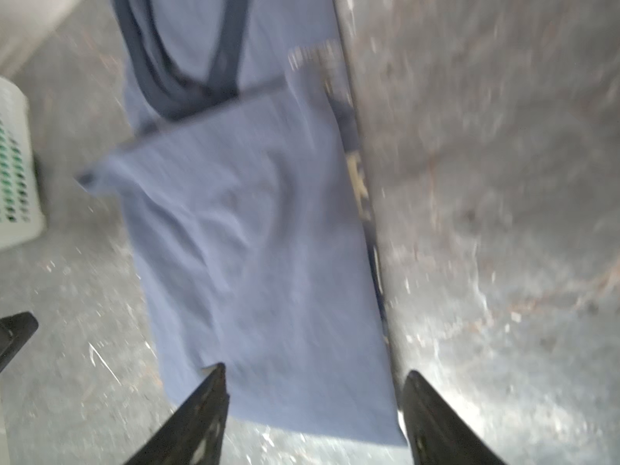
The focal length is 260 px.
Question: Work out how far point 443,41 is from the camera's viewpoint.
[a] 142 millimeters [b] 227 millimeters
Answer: a

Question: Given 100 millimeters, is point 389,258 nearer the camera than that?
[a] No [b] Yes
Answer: a

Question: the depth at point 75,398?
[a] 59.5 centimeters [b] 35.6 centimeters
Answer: b

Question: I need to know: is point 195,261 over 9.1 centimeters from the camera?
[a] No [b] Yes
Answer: b

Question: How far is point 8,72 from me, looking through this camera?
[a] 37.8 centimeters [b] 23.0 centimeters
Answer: a

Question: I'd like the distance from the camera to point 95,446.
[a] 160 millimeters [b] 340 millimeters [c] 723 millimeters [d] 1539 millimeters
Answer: b

